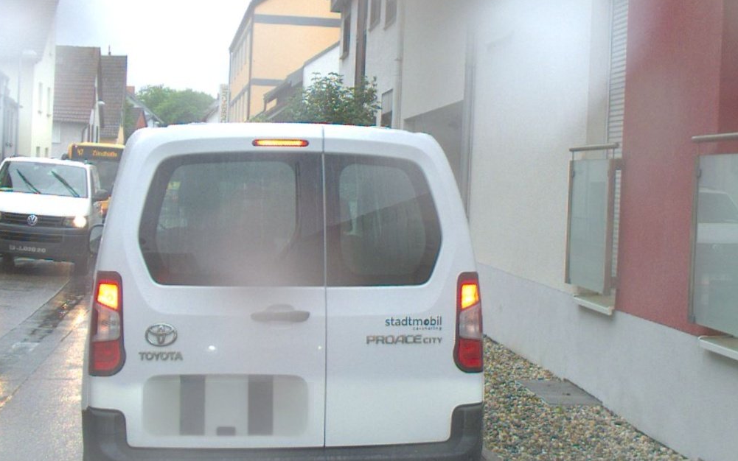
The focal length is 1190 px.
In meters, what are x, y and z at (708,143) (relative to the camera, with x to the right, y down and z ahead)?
(2.02, -0.50, 7.10)

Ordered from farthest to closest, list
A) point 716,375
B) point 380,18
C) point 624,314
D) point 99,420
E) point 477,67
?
point 380,18 → point 477,67 → point 624,314 → point 716,375 → point 99,420

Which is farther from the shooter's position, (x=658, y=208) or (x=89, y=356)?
(x=658, y=208)

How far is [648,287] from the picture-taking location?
8.14 metres

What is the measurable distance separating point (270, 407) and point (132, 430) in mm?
562

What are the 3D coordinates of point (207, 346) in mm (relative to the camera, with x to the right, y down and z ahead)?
(-659, 452, 4868)

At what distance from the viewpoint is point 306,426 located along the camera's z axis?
16.1ft

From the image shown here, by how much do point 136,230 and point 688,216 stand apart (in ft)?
12.8

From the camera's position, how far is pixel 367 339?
16.3 ft

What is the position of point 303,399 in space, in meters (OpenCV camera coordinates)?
(-0.27, 0.66, 4.92)

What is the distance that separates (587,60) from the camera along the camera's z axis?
967 centimetres

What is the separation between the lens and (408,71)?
1955 cm

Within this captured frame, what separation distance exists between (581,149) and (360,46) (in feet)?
60.7

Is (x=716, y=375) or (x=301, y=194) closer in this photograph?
(x=301, y=194)

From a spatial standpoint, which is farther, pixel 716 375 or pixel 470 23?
pixel 470 23

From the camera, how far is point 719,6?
703 centimetres

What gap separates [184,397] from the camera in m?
4.84

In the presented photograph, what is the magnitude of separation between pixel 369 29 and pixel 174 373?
2093 centimetres

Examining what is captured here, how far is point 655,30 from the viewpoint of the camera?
8.13 m

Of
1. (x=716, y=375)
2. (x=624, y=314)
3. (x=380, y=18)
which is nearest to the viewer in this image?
(x=716, y=375)

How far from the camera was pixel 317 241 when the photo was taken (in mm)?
4945

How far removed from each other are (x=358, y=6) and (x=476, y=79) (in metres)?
14.5

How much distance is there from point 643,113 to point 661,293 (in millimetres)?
1247
